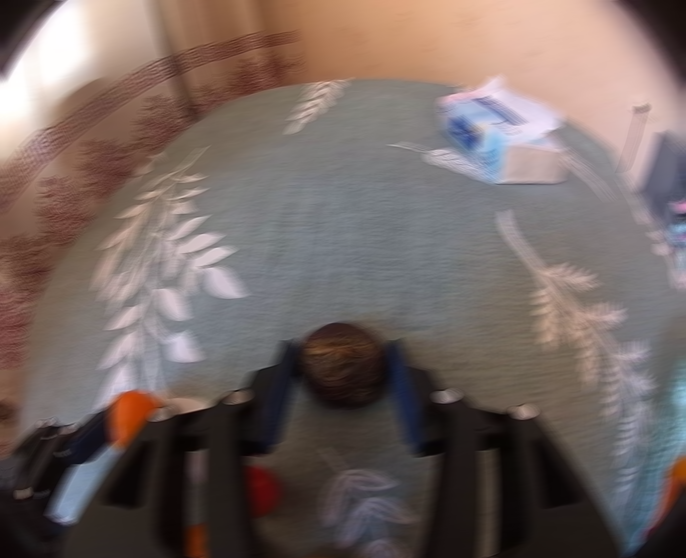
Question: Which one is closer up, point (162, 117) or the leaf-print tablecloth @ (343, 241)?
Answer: the leaf-print tablecloth @ (343, 241)

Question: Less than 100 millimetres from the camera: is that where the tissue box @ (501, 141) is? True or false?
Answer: false

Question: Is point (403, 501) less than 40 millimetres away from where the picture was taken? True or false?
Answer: false

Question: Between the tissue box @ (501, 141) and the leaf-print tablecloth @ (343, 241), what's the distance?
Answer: 157 millimetres

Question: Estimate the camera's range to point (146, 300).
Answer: 164 millimetres

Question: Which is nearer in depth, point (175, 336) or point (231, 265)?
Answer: point (175, 336)

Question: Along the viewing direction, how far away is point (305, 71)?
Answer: 775 millimetres

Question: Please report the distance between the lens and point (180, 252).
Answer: 186 millimetres

